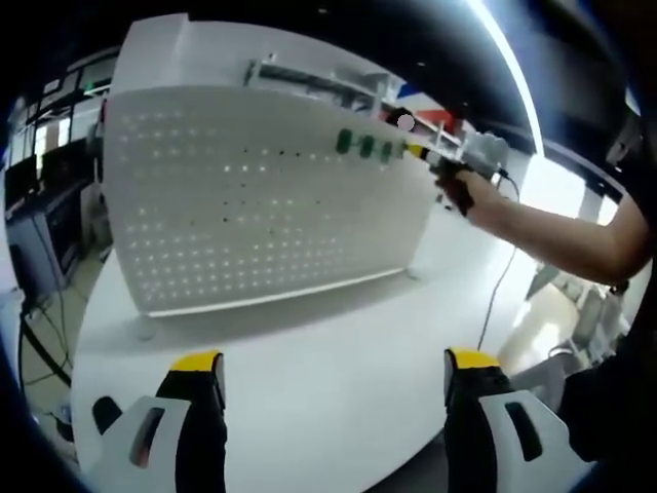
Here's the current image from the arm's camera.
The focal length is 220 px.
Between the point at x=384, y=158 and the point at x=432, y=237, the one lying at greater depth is the point at x=432, y=237.
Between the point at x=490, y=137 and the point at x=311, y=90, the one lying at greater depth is the point at x=311, y=90.
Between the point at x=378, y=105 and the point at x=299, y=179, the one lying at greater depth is the point at x=378, y=105.
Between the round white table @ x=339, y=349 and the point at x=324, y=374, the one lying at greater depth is the round white table @ x=339, y=349.
